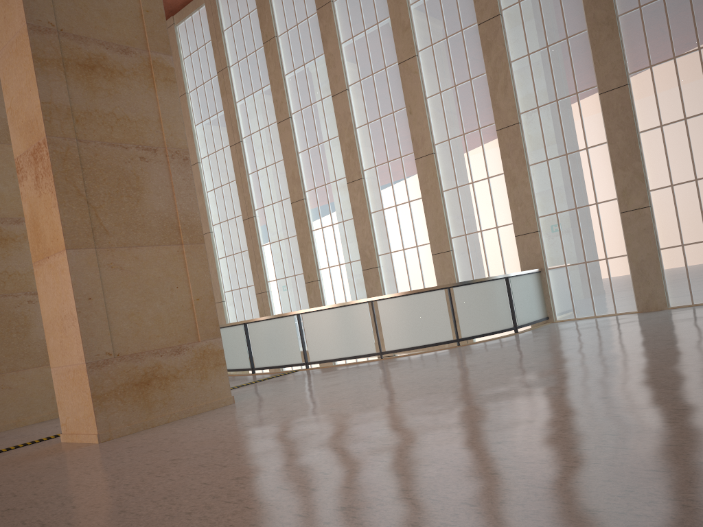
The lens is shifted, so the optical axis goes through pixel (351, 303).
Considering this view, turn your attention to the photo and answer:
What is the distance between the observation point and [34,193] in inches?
450

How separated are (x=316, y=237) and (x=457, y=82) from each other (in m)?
8.57

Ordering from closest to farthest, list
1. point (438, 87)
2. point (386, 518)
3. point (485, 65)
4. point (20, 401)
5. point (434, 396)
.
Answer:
point (386, 518) < point (434, 396) < point (20, 401) < point (485, 65) < point (438, 87)

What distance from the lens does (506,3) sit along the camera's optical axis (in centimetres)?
1926

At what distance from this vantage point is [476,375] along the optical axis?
11105 millimetres

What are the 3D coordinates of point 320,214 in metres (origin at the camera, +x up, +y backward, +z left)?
(3.71, -25.37, 1.30)

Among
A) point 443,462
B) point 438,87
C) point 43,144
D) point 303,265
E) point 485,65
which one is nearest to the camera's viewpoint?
point 443,462

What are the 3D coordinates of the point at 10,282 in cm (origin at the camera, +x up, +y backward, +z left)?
(56, -1633, 916)

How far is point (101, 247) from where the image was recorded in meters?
11.4

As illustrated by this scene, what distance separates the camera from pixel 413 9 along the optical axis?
21454 mm

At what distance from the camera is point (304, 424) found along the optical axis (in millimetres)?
9183

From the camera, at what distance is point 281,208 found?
2685 cm

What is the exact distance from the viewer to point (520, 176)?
63.8 ft

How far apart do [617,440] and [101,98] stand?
1096 cm

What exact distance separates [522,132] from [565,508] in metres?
17.1

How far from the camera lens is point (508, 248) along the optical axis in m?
20.1

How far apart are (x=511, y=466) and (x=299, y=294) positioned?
21.7 m

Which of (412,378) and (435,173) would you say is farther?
(435,173)

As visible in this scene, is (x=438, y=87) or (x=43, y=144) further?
(x=438, y=87)

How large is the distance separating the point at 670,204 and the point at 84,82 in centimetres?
1501

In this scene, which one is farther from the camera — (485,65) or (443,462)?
(485,65)

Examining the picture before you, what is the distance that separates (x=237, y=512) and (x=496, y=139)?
1726 cm

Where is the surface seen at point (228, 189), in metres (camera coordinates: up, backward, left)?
(5.47, -29.05, 5.89)
